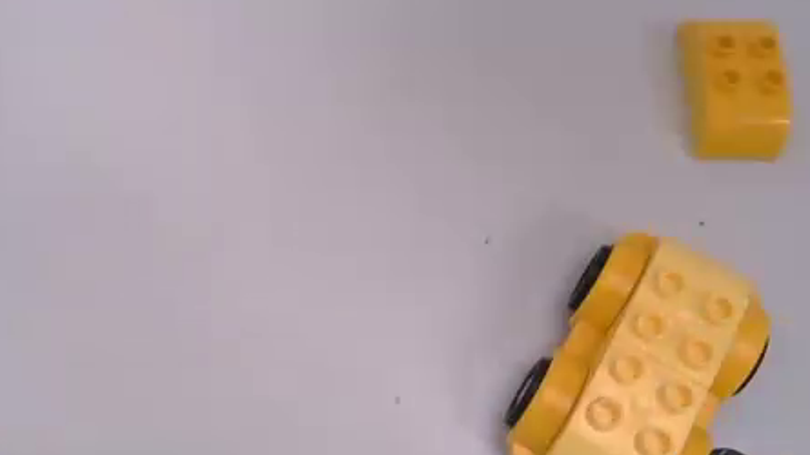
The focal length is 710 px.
End to end, the brick @ column 738, row 91 spans about 58 mm.
